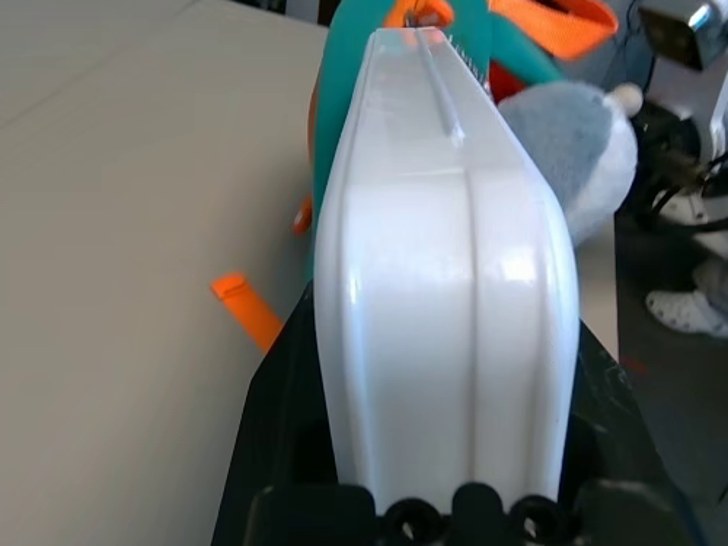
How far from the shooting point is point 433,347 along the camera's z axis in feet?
0.226

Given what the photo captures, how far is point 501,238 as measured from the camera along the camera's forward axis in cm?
7.0

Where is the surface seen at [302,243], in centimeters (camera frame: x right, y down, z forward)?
(-5.2, -2.5, 49.4)

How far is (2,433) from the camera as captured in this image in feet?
1.106

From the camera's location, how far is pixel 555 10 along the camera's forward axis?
0.901ft

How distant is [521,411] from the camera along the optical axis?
71mm

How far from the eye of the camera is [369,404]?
7.1cm

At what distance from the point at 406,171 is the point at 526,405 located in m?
0.034

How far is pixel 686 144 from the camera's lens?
34.5 centimetres

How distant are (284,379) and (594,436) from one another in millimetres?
44

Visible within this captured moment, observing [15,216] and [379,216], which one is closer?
[379,216]

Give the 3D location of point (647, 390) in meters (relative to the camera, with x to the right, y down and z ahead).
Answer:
(0.771, 0.321, 1.525)

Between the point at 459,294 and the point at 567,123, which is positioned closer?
the point at 459,294

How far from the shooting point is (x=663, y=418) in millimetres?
1473

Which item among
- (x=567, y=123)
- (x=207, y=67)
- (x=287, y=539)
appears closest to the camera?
(x=287, y=539)

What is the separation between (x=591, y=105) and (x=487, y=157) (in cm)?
17.6

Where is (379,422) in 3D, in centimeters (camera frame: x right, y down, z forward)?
(0.2, 1.9, 7.2)

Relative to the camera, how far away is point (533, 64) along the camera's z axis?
0.256m

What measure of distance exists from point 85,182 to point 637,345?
5.157ft

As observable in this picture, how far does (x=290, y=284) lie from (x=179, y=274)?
85mm

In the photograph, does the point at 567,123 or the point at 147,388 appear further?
the point at 147,388

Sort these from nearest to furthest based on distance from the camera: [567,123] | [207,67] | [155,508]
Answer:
[567,123] < [155,508] < [207,67]

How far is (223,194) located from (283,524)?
0.479m
